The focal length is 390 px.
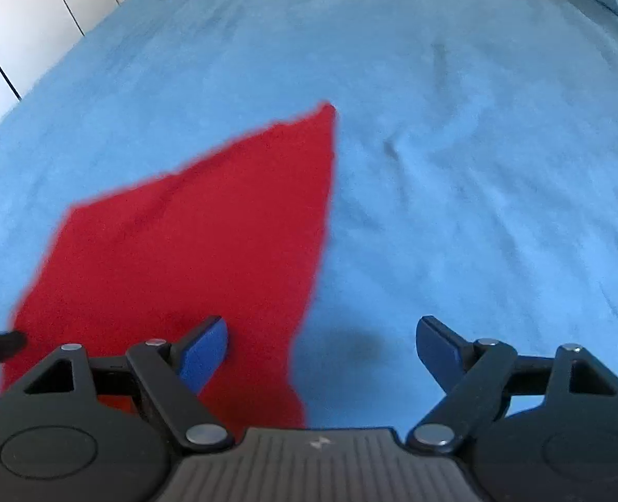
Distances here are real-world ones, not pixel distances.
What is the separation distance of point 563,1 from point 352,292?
0.452m

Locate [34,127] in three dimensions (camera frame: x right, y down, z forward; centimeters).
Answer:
(-51.3, -22.3, 55.5)

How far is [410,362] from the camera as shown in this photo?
162mm

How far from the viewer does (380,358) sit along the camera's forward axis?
0.168 metres

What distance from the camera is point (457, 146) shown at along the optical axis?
0.235 metres

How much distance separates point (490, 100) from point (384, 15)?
23.0 cm

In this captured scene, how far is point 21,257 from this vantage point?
0.304 meters

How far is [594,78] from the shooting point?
0.239m

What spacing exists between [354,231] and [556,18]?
0.355 metres

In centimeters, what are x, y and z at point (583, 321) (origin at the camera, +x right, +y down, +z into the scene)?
(12.9, 3.5, 14.6)

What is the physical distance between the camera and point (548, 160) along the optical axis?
207 millimetres

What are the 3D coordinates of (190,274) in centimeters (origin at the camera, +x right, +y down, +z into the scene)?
(-6.6, 1.4, 20.8)

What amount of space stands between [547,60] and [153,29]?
782 mm

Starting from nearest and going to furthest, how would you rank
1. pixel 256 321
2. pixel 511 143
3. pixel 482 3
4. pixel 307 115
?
1. pixel 256 321
2. pixel 511 143
3. pixel 307 115
4. pixel 482 3

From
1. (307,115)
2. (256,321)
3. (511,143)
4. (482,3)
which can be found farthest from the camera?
(482,3)

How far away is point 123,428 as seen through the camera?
0.056 meters

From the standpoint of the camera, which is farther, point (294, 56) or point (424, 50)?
point (294, 56)

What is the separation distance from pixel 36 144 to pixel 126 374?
0.601m

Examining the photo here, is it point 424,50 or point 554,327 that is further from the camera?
point 424,50

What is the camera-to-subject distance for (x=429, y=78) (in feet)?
0.950

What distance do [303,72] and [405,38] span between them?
4.52 inches

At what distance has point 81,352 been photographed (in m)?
0.081
